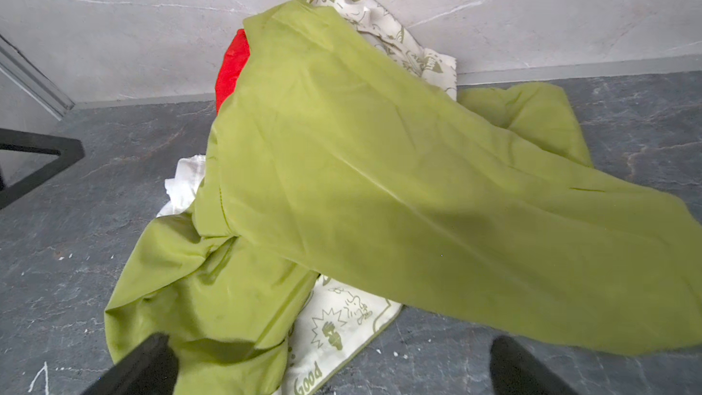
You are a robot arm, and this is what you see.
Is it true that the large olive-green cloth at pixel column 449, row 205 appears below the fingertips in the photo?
no
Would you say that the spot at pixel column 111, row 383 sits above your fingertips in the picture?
no
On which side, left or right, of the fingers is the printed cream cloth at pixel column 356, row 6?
right
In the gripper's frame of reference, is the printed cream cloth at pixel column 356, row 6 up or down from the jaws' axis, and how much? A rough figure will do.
up: 7 cm
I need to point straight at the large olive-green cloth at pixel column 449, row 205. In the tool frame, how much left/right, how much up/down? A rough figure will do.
right: 8 cm, down: 4 cm
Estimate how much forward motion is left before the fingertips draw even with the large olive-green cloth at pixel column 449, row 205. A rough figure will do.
approx. 12 cm
